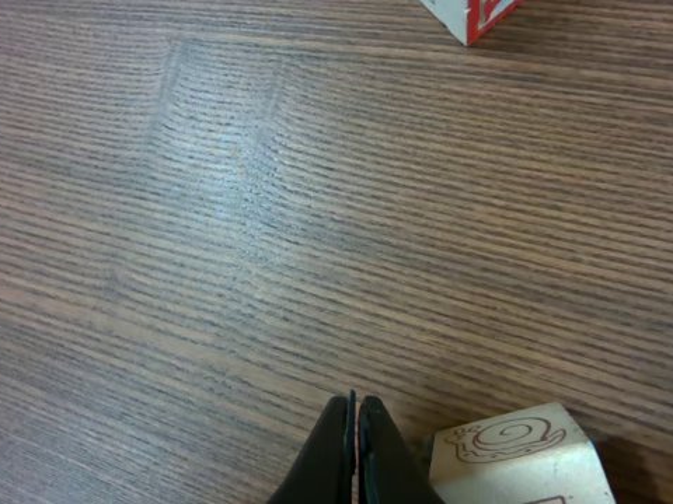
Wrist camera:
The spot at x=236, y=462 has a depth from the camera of 12.8 cm.
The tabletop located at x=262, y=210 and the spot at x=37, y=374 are 9.2 cm apart.
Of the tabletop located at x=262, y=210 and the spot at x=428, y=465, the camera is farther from the tabletop located at x=262, y=210.
